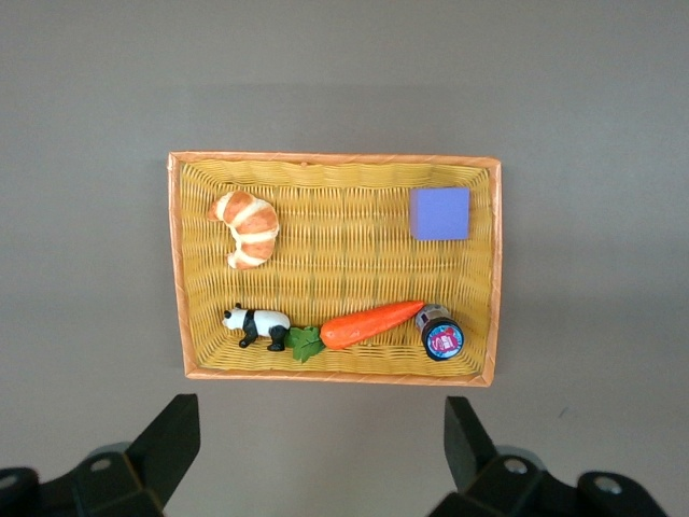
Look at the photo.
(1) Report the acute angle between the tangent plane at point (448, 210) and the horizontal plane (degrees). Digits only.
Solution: 0
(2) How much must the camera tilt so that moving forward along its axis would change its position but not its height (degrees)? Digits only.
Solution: 82
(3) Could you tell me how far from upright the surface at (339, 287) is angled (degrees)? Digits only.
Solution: 90
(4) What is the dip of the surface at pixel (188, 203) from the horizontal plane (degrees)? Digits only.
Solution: 67
